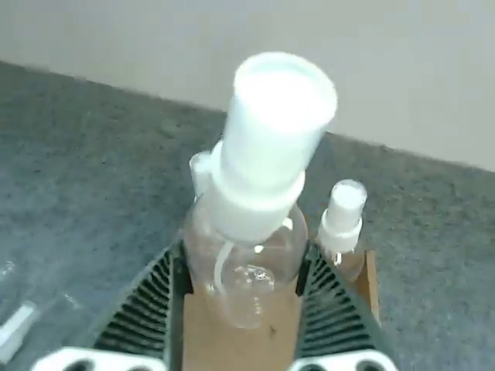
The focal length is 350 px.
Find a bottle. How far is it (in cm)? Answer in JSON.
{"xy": [341, 224], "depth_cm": 18.5}
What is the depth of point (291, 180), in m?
0.075
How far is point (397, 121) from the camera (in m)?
0.371
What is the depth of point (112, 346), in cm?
7.4
